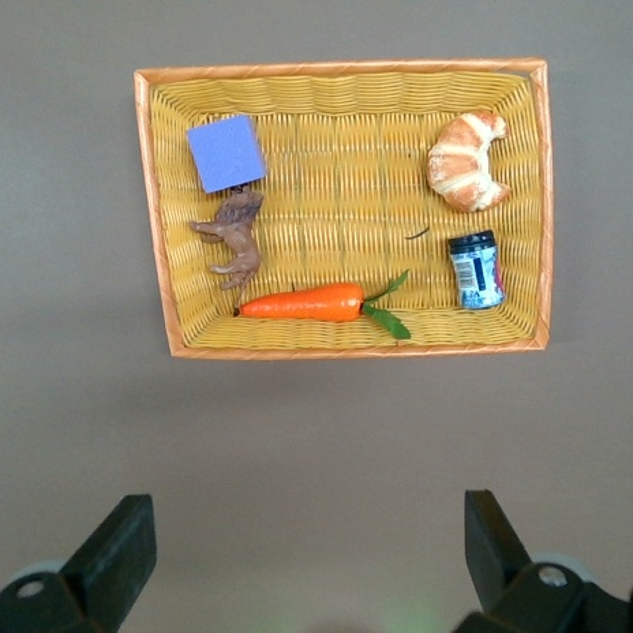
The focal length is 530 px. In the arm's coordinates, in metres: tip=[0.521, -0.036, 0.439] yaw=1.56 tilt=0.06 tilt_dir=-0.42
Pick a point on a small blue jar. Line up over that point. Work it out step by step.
Small blue jar: pixel (472, 251)
Where the gripper would land: (342, 298)
Gap right in the image ≈ 0.134 m
Gap up in the image ≈ 0.049 m
Image right, in the arm's axes = (cos(yaw), sin(yaw)) = (cos(1.56), sin(1.56)) = (0.011, 1.000)
Image up, in the arm's axes = (-sin(yaw), cos(yaw)) = (-1.000, 0.011)
Move = gap right × image right + gap up × image up = 0.134 × (0.011, 1.000) + 0.049 × (-1.000, 0.011) = (-0.048, 0.135) m
Target = tip + move = (0.521, -0.036) + (-0.048, 0.135) = (0.473, 0.099) m
Length of the move = √((-0.048)² + 0.135²) = 0.143 m
Already lined up (within 0.02 m)? 0.143 ≥ 0.02, so no
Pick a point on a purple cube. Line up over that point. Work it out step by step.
Purple cube: pixel (227, 152)
Where the gripper would land: (342, 298)
Gap right in the image ≈ -0.107 m
Gap up in the image ≈ 0.147 m
Image right, in the arm's axes = (cos(yaw), sin(yaw)) = (cos(1.56), sin(1.56)) = (0.011, 1.000)
Image up, in the arm's axes = (-sin(yaw), cos(yaw)) = (-1.000, 0.011)
Move = gap right × image right + gap up × image up = -0.107 × (0.011, 1.000) + 0.147 × (-1.000, 0.011) = (-0.148, -0.105) m
Target = tip + move = (0.521, -0.036) + (-0.148, -0.105) = (0.373, -0.141) m
Length of the move = √((-0.148)² + (-0.105)²) = 0.181 m
Already lined up (within 0.02 m)? 0.181 ≥ 0.02, so no
